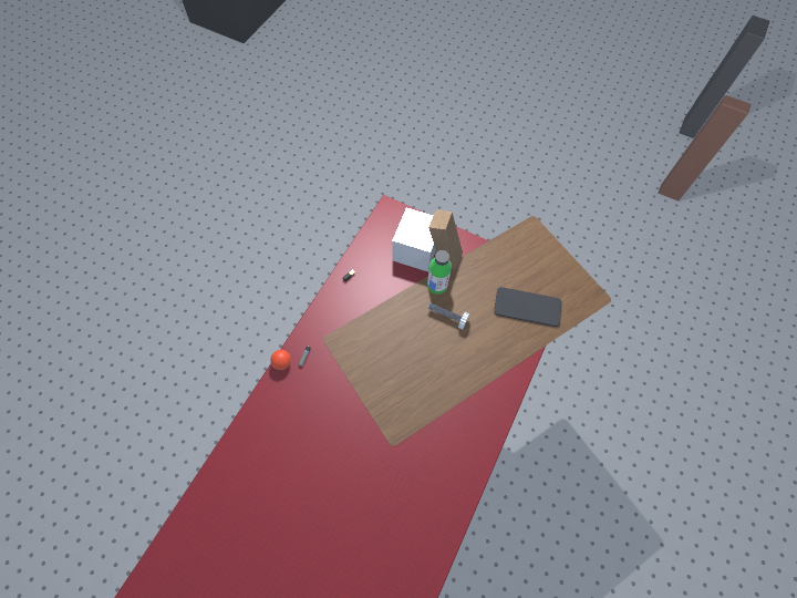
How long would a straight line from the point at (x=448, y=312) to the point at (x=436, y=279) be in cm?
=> 8 centimetres.
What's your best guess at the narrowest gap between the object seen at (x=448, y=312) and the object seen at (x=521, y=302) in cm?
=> 6 centimetres.
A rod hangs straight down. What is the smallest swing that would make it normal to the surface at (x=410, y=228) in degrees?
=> 0°.
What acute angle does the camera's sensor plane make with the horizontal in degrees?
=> 26°.
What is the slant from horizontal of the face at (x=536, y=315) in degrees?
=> 1°.
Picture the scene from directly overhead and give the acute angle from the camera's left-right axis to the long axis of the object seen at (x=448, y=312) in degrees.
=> 25°.
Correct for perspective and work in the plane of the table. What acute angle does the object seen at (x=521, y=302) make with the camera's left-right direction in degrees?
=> 12°.
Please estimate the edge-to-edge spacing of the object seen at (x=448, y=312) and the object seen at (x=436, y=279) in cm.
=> 3 centimetres.
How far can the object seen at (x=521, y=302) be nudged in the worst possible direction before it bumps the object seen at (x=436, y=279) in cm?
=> 11 centimetres.
